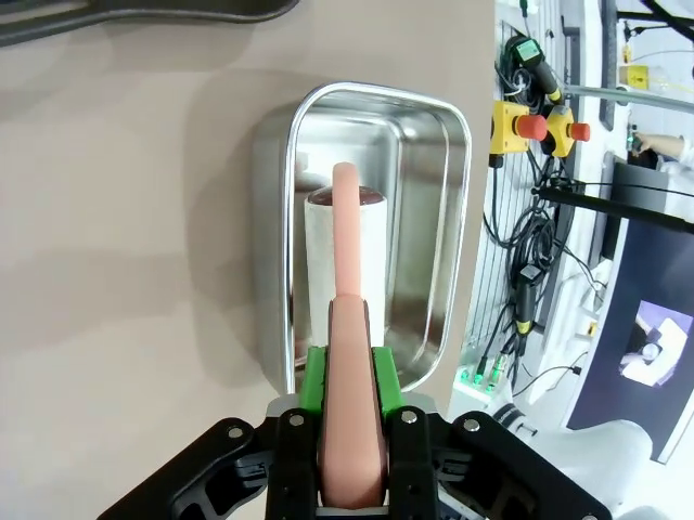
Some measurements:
Which of the spot at pixel 428,273 and the spot at pixel 156,131 is at the greater distance from the camera?
(A) the spot at pixel 428,273
(B) the spot at pixel 156,131
A
Which of the spot at pixel 560,153 and the spot at pixel 403,118 is at the greater distance from the camera?
(A) the spot at pixel 560,153
(B) the spot at pixel 403,118
A
Which of the spot at pixel 206,38 and the spot at pixel 461,377 is at the greater distance from the camera?
(A) the spot at pixel 206,38
(B) the spot at pixel 461,377
B
Using depth, how far is the spot at pixel 560,153 from the spot at pixel 461,377?
(A) 0.474 m
(B) 0.966 m
A
